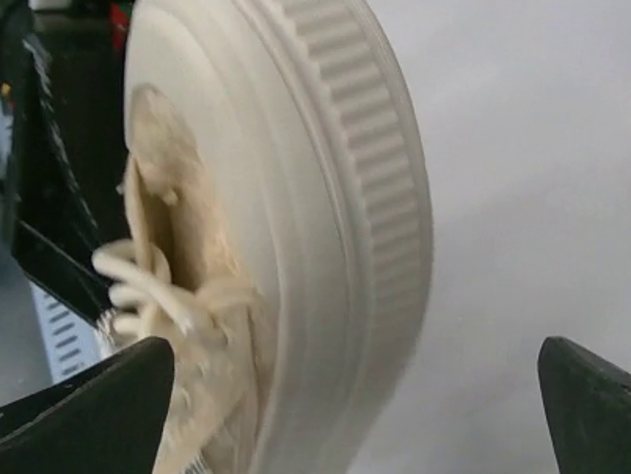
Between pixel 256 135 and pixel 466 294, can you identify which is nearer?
pixel 256 135

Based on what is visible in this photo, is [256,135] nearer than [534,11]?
Yes

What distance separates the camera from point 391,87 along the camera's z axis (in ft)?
0.430

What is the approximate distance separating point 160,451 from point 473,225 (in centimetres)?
30.1

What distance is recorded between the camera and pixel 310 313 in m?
0.138

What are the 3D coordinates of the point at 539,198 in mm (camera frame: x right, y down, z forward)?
(158, -27, 425)

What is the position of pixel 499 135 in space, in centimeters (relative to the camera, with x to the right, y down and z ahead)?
(13.7, -7.5, 45.1)

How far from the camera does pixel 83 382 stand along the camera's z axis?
0.112m

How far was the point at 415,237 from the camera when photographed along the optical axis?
137 mm

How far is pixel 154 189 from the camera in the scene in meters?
0.180

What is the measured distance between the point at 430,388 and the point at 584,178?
0.184 metres

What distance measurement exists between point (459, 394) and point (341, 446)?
0.742 ft

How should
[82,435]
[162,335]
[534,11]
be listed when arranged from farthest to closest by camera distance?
[534,11] → [162,335] → [82,435]

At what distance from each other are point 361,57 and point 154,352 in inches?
3.05

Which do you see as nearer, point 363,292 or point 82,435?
point 82,435

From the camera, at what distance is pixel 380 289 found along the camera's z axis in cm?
13.9

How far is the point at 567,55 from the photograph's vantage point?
0.462m

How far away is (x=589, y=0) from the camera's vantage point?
47.6cm

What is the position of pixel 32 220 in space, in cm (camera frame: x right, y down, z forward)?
(-9.7, -0.5, 22.1)

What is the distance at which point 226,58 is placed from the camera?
0.422 ft

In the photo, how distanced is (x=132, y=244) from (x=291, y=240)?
0.073m

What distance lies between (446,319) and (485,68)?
0.204 meters

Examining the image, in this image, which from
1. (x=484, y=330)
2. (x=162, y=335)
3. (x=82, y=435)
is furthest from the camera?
(x=484, y=330)
